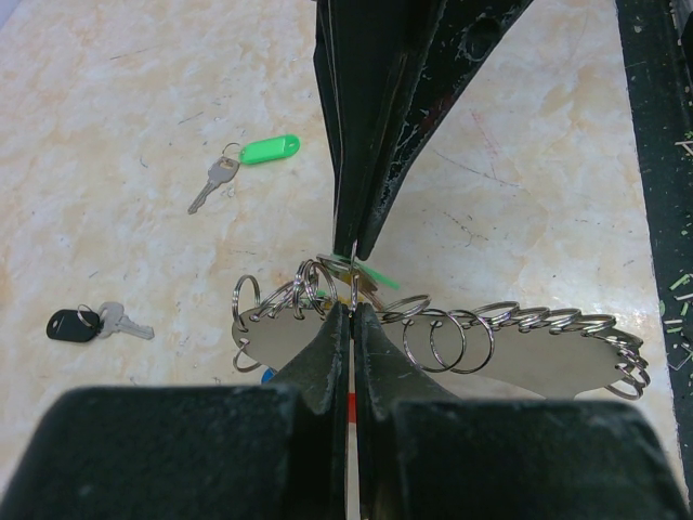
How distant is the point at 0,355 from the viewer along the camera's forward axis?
30.0 centimetres

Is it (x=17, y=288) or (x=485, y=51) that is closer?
(x=485, y=51)

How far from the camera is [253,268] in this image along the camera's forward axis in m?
0.28

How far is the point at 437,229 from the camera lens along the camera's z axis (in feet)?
0.84

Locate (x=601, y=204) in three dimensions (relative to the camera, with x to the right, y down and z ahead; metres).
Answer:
(0.141, -0.032, 0.237)

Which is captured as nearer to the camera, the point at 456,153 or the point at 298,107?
the point at 456,153

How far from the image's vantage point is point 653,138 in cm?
26.3

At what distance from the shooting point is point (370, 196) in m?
0.13

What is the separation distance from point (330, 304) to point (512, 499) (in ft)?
0.41

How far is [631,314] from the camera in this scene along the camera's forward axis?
207 millimetres

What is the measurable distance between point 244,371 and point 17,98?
444 mm

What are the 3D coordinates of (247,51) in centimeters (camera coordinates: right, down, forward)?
(-9.6, -19.3, 38.7)

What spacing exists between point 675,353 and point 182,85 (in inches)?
16.66

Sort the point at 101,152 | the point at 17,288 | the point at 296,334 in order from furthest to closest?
the point at 101,152, the point at 17,288, the point at 296,334

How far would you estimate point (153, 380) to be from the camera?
0.26 metres

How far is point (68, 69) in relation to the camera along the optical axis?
1.504 feet

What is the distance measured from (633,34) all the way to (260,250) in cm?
30.9

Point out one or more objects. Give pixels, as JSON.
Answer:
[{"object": "keyring", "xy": [534, 323]}]
